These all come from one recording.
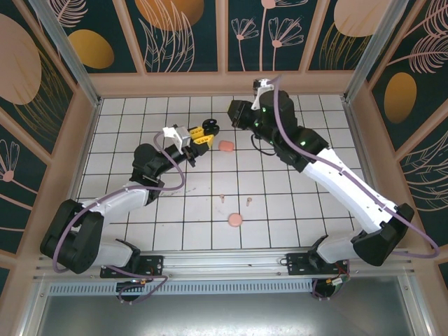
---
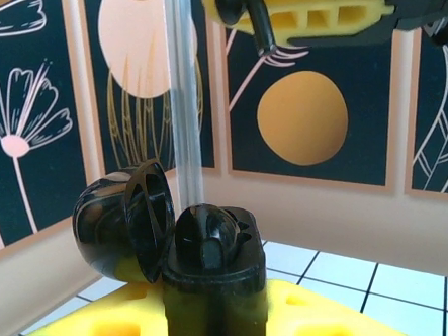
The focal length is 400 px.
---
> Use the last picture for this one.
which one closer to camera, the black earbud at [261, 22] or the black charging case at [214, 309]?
black charging case
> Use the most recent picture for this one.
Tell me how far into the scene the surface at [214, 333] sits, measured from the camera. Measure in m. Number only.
0.072
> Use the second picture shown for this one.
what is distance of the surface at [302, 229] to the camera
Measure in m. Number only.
0.819
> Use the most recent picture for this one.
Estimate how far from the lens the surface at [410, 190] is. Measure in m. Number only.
0.698
